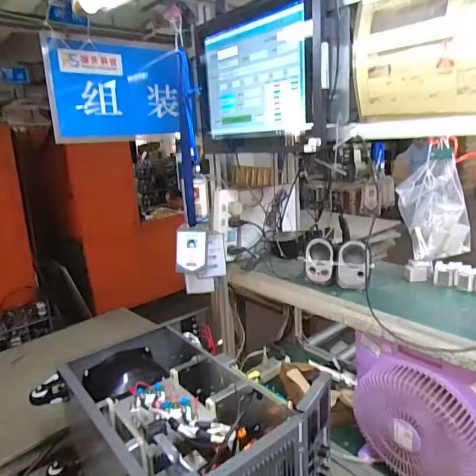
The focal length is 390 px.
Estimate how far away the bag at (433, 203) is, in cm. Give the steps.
Endpoints: (428, 159), (450, 257)
Real size ≈ 26.1 cm
Size in the image = √((450 − 428)² + (257 − 159)²) = 100 px
Distance = focal length × real size ÷ size in the image = 390 × 26.1 ÷ 100 = 101.8 cm
